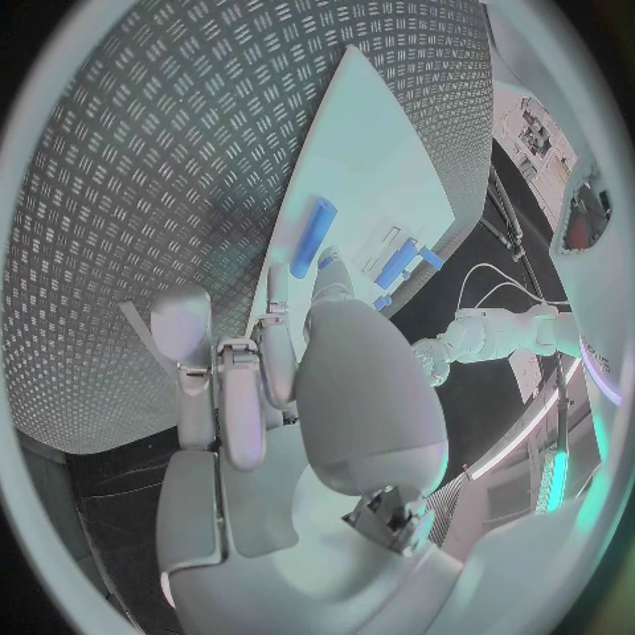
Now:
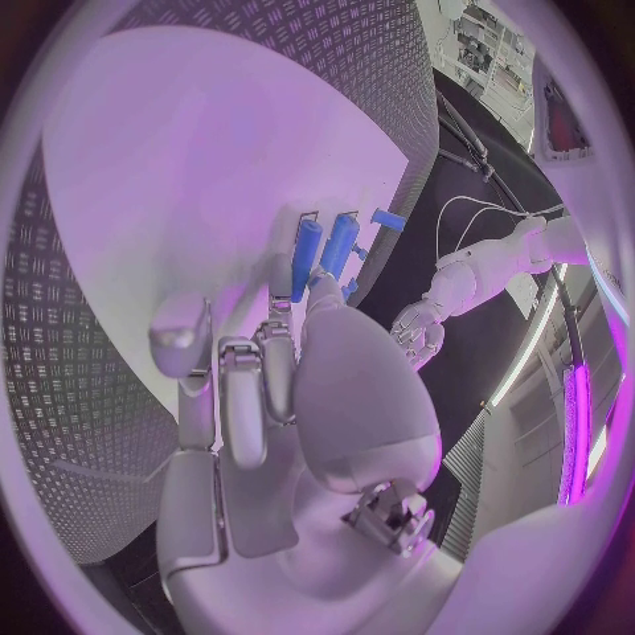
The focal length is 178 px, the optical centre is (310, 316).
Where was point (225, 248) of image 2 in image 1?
[354, 222]
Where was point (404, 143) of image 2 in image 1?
[455, 205]
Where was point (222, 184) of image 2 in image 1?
[371, 187]
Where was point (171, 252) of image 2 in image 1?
[336, 204]
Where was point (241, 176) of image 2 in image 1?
[378, 189]
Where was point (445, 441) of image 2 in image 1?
hidden
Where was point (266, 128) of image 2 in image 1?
[397, 171]
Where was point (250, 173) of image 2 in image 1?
[382, 190]
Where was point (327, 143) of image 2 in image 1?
[416, 191]
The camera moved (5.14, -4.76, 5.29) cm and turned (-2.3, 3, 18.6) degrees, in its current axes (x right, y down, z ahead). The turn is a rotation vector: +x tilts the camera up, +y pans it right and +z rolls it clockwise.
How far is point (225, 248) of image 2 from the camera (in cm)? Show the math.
Same point in image 1: (354, 222)
Lens distortion: too large to triangulate
Depth by eye: about 8.6 cm
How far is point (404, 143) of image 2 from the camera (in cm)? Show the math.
Same point in image 1: (455, 205)
Lens distortion: too large to triangulate
Depth by eye: about 18.7 cm
